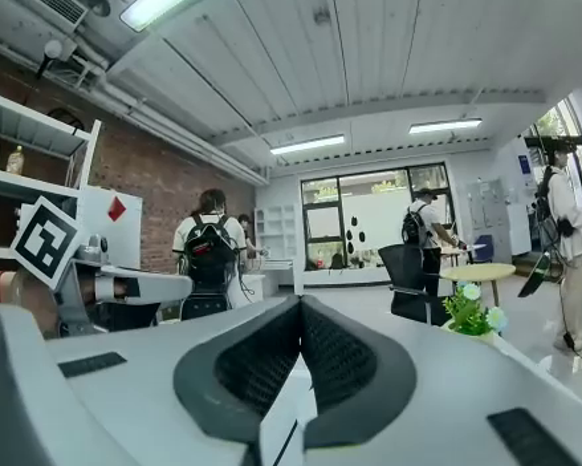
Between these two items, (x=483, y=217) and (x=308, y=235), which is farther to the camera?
(x=308, y=235)

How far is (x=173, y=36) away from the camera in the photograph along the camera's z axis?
1.108 meters

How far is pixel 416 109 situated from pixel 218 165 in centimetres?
334.3

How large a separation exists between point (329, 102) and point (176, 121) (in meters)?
2.274

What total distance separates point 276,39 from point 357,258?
162.41 inches

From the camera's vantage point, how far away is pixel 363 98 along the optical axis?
2.159m

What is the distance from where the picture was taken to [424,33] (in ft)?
3.458

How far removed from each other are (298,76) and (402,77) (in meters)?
1.252

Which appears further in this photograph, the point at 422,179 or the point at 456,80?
the point at 422,179

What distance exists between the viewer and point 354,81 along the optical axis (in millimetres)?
1847

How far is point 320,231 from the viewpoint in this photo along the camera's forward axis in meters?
4.568

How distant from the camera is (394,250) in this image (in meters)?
1.746

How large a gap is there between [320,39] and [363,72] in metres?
0.685

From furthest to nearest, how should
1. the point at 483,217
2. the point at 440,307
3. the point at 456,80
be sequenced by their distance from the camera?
the point at 483,217, the point at 456,80, the point at 440,307

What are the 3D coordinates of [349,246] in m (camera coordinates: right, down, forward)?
(1.295, 0.316, 4.372)

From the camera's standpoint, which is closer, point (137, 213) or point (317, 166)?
point (137, 213)

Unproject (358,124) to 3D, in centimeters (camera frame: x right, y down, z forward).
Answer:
(109.3, -172.8, 278.1)

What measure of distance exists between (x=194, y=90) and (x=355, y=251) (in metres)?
4.149

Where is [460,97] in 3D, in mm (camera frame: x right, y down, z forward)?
(2352, -1765, 1793)

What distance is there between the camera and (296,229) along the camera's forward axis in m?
4.208

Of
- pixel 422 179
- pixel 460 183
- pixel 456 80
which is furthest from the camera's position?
pixel 422 179

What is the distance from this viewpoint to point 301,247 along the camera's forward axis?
4.341 meters

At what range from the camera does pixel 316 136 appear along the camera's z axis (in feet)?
10.458
